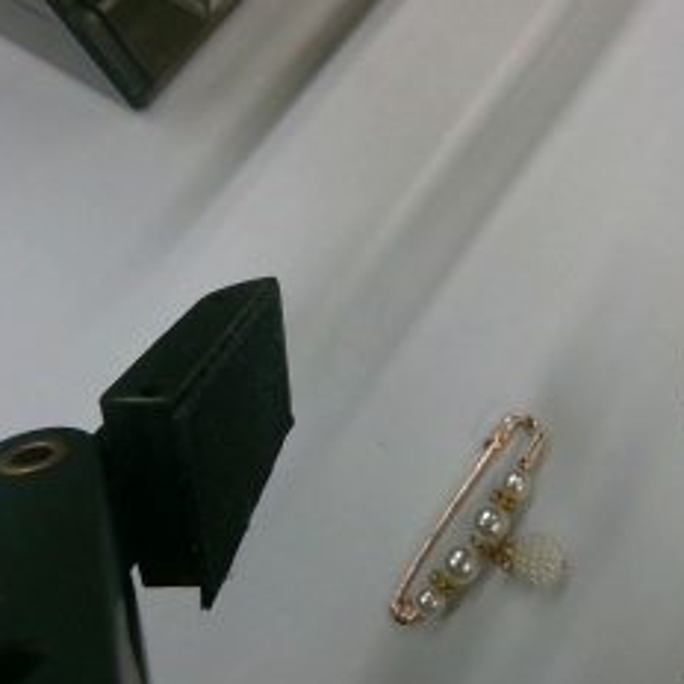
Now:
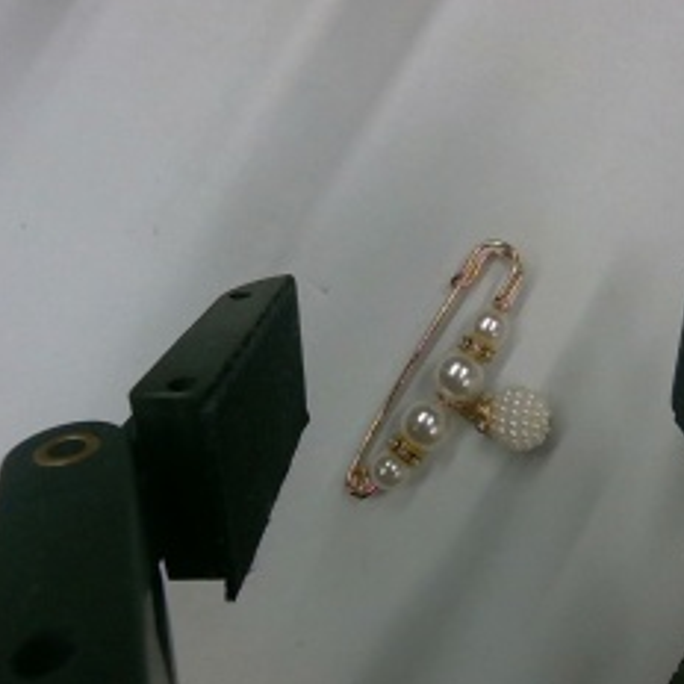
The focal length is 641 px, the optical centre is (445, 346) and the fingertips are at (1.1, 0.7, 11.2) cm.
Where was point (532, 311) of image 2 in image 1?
[549, 472]
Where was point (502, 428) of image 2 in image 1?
[523, 567]
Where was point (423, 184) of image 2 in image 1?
[463, 365]
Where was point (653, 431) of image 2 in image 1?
[653, 575]
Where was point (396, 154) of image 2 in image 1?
[443, 341]
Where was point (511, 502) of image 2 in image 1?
[530, 634]
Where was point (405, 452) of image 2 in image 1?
[443, 584]
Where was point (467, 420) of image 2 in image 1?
[494, 561]
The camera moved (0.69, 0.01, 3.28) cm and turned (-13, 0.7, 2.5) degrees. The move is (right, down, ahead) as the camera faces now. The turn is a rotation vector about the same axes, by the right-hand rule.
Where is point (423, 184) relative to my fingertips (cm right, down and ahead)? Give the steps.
Same point in image 1: (463, 365)
Lens distortion: small
With the camera's turn undone = (463, 365) rotated by (13, -0.7, -2.5) degrees = (453, 217)
Parallax in y = 217 - 184 = 33 px
Pixels from centre = 217 - 346 = -129 px
Depth = (focal length × move down - pixels from centre × move ahead) / parallax = (641 × 0.01 - (-129) × 3.28) / 33 = (6.41 - (-423.12)) / 33 = 429.53 / 33 = 13.0 cm
Right of the camera = (x - centre x) × depth / focal length = (423 - 445) × 13.0 / 641 = -0.4 cm
Down from the camera = (y - centre y) × depth / focal length = (184 - 346) × 13.0 / 641 = -3.3 cm
From the fingertips = (right, down, depth) - fingertips = (-0.4, -3.3, 13.0) - (1.1, 0.7, 11.2) = (-1.5, -4.0, 1.8) cm
Is that point where the fingertips would close? no
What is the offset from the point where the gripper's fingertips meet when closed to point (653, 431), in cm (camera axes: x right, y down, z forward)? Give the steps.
Same point in image 1: (653, 575)
Lens distortion: small, but the point shifts too little to triangulate reliably
Estimated depth ≈ 12.5 cm
Right of the camera = (x - centre x) × depth / focal length = (653 - 445) × 12.5 / 641 = 4.1 cm
Down from the camera = (y - centre y) × depth / focal length = (431 - 346) × 12.5 / 641 = 1.7 cm
From the fingertips = (right, down, depth) - fingertips = (4.1, 1.7, 12.5) - (1.1, 0.7, 11.2) = (3.0, 1.0, 1.3) cm
Is that point where the fingertips would close? maybe
